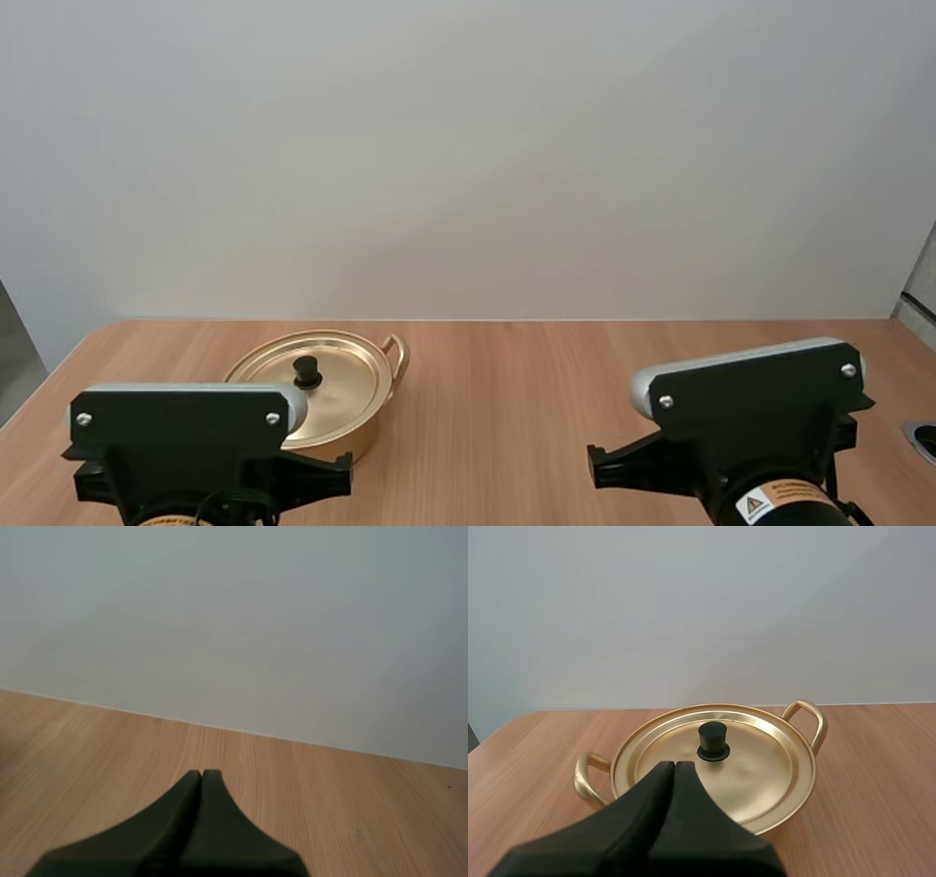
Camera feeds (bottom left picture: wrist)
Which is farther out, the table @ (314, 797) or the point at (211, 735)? Measured from the camera, the farther of the table @ (314, 797) and the point at (211, 735) is the point at (211, 735).
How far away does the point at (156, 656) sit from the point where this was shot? As far as I can tell, the point at (156, 656) is 0.406 meters from the camera.
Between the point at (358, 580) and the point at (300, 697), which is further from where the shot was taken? Ranking the point at (300, 697) and the point at (358, 580) by depth, the farther comes out as the point at (300, 697).
